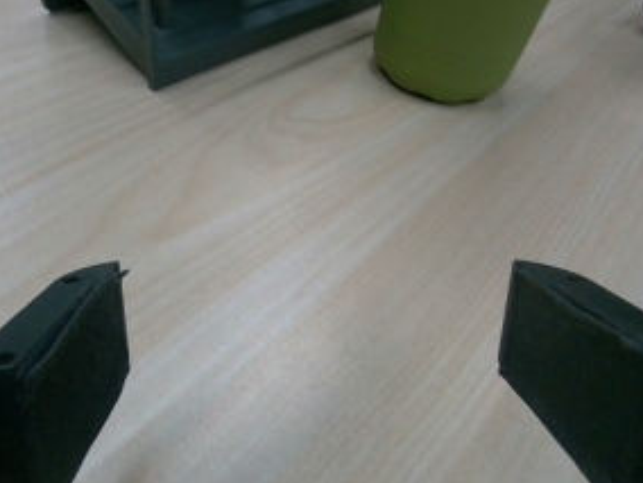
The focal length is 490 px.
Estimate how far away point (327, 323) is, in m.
0.148
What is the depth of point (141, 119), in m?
0.202
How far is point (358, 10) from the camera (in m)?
0.295
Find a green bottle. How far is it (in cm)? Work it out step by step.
Location: (458, 23)
Opposite edges: (374, 41), (526, 41)
Apparent size = 526 - 374 = 152 px
True size ~ 6.7 cm
Depth = focal length * true size / apparent size = 490 * 6.7 / 152 = 21.6 cm
